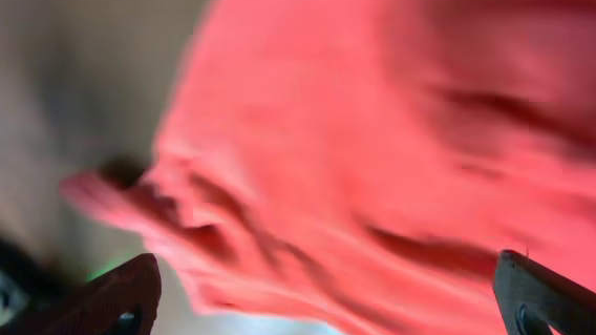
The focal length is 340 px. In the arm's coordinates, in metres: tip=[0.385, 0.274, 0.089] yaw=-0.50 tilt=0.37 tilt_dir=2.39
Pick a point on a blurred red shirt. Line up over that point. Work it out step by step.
Blurred red shirt: at (412, 125)
Going straight down, the gripper lands at: (390, 164)
Gap right in the picture: about 0.010 m
Gap up in the picture: about 0.023 m
Picture right, in the arm's axes = (cos(yaw), sin(yaw)) = (cos(-0.50), sin(-0.50)) = (0.878, -0.479)
Picture up, in the arm's axes = (-sin(yaw), cos(yaw)) = (0.479, 0.878)
Move = gap right * picture right + gap up * picture up = 0.010 * (0.878, -0.479) + 0.023 * (0.479, 0.878) = (0.020, 0.015) m
Target = tip + move = (0.385, 0.274) + (0.020, 0.015) = (0.405, 0.289) m
Length of the move = sqrt(0.020^2 + 0.015^2) = 0.025 m
Lined up already (within 0.02 m)? 0.025 >= 0.02, so no
